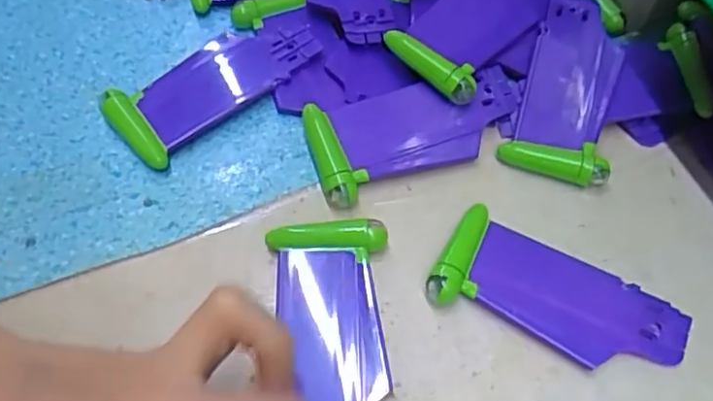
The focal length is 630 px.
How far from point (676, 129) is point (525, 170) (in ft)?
0.23

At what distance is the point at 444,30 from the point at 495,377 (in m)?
0.14

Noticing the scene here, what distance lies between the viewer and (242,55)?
282mm

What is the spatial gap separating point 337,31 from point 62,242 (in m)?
0.14

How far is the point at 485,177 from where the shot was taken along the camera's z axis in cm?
26.1

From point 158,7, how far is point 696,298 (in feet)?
0.88

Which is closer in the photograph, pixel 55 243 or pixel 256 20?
pixel 55 243

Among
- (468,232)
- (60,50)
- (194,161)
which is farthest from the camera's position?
(60,50)

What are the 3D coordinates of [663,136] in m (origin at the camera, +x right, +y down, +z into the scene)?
(0.133, -0.028, 0.270)

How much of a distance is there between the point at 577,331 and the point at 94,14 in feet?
0.84

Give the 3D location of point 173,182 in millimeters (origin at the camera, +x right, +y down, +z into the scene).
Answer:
(-73, -7, 255)

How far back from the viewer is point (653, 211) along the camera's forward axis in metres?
0.25

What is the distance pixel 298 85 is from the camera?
0.28 m

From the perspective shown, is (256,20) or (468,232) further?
(256,20)

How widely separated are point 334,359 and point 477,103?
0.12 metres

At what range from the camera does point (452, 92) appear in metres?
0.26

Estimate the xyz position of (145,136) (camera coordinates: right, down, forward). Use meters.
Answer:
(-0.083, -0.025, 0.252)

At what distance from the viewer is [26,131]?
0.27 metres

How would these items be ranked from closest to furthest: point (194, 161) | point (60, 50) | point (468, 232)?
point (468, 232) → point (194, 161) → point (60, 50)

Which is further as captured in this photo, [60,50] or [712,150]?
[60,50]

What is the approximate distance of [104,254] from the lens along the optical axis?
0.784 feet

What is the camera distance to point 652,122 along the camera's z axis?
0.27 metres

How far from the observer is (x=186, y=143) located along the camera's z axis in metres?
0.27
